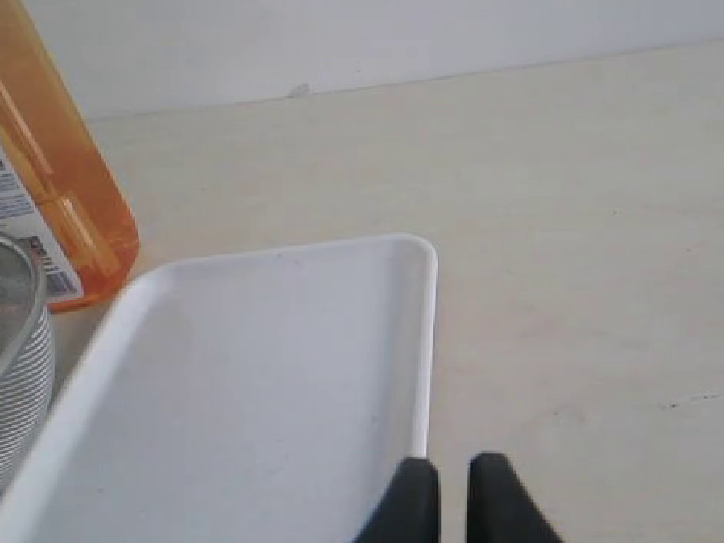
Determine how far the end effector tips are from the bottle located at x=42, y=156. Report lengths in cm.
approx. 39.4 cm

